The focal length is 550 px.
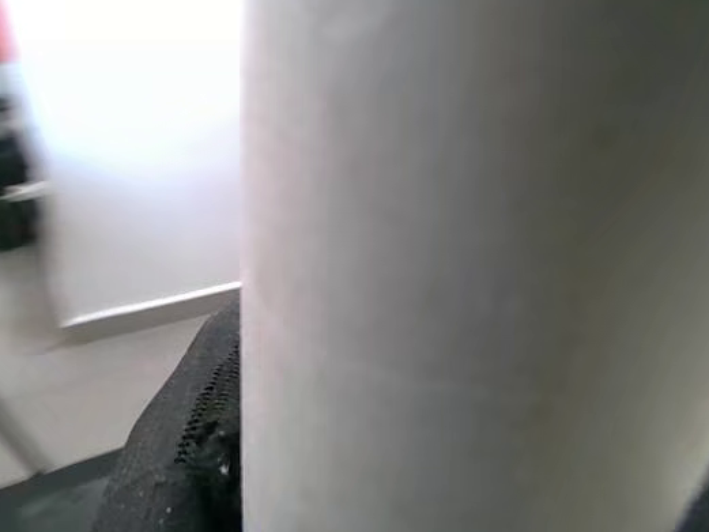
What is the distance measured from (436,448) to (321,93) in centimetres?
4.0

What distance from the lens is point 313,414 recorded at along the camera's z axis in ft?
0.21

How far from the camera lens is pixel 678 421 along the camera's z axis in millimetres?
63

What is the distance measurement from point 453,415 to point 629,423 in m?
0.02

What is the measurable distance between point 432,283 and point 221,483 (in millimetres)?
35

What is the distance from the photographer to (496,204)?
0.05 metres

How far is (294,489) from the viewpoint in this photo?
6.9 cm

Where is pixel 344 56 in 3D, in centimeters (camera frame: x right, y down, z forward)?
(-0.1, -1.9, 5.0)

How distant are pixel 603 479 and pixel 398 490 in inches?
0.90

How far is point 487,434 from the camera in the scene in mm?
62

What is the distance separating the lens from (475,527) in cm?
6.6

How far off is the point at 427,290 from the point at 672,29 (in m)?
0.03

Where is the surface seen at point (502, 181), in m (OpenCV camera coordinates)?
(0.014, -0.008, 0.051)

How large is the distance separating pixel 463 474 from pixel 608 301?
2.5cm

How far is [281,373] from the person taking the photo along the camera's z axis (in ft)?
0.21

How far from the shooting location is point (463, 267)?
54 mm

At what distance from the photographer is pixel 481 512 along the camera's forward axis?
0.215 ft

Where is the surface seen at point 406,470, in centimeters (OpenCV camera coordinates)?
(0.6, 2.3, 6.5)
